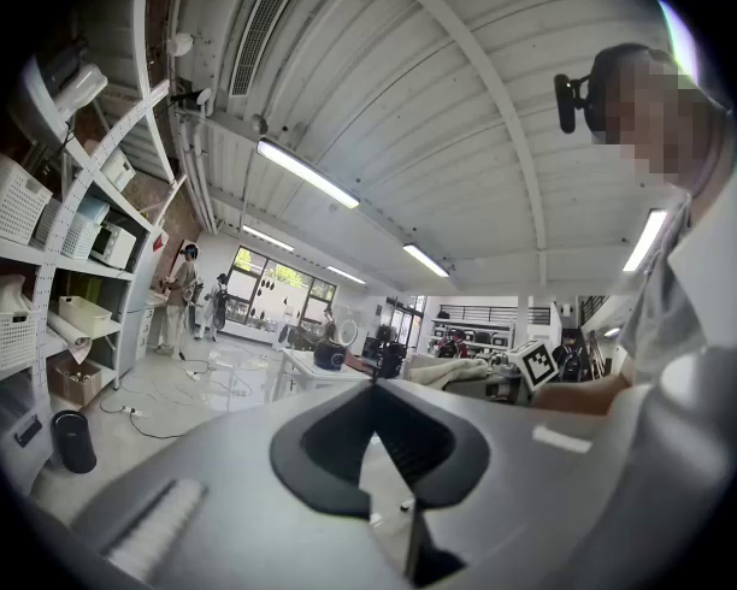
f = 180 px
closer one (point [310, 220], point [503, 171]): point [503, 171]
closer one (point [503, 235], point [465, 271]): point [503, 235]
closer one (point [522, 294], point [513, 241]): point [513, 241]
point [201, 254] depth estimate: 3.77 meters
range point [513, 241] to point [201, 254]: 6.82 meters
